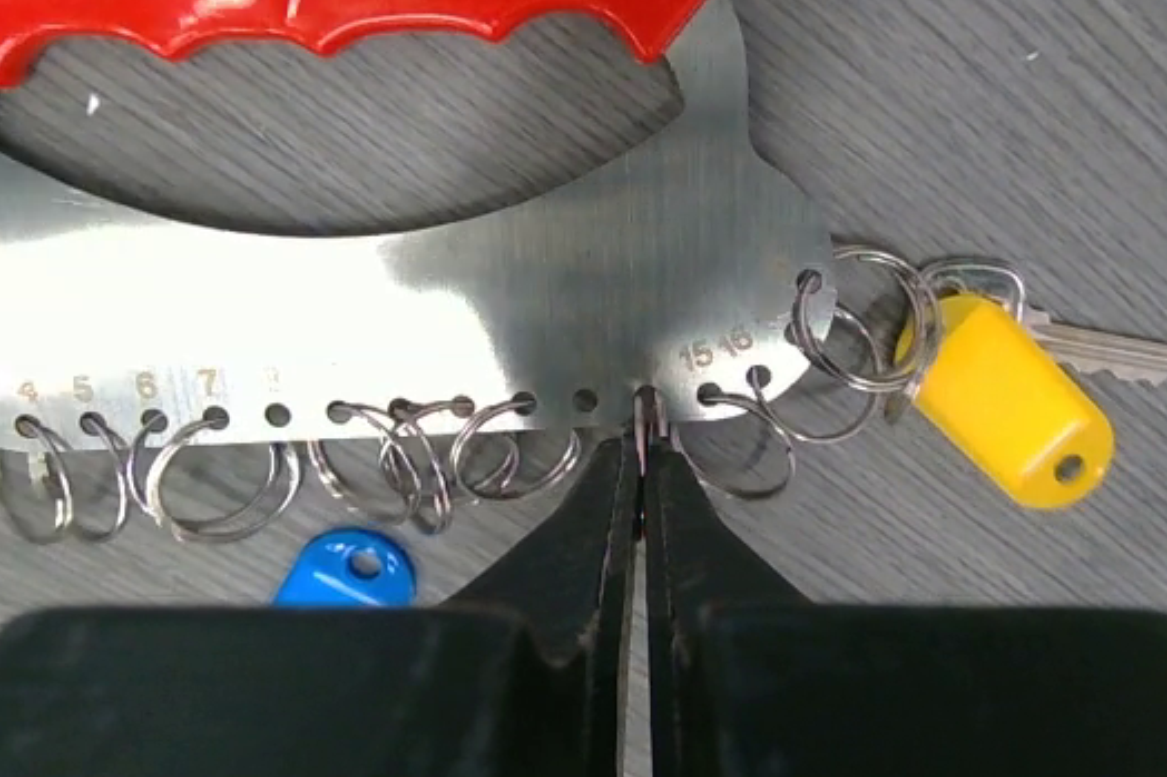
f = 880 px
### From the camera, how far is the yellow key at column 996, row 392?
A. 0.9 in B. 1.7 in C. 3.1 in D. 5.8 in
D

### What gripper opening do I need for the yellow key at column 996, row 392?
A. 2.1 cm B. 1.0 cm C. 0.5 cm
A

